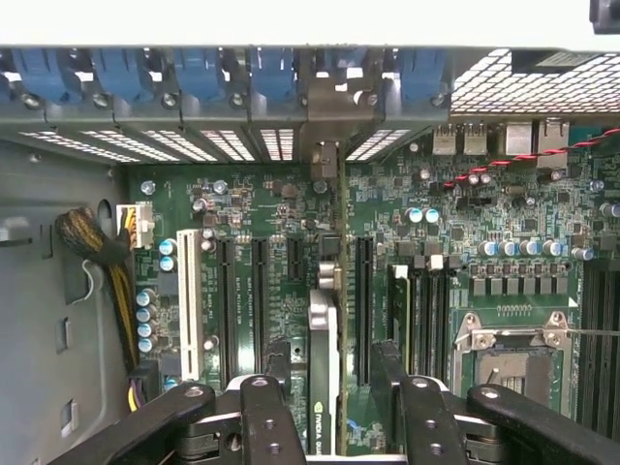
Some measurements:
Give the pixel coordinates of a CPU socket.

509,349

